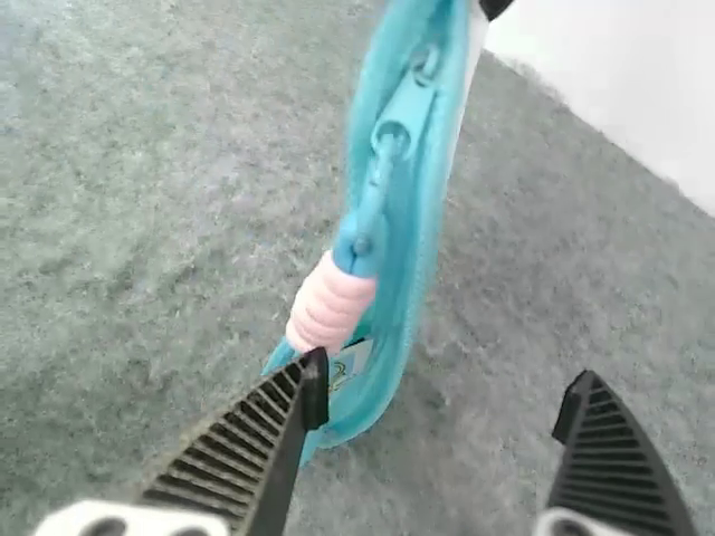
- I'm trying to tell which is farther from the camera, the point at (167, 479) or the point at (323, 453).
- the point at (323, 453)
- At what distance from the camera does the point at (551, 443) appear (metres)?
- approximately 0.289 m
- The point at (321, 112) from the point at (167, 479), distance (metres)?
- approximately 0.337 m
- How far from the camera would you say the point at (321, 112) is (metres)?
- approximately 0.382 m
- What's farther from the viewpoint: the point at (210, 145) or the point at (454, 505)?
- the point at (210, 145)
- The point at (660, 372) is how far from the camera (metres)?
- approximately 0.333 m
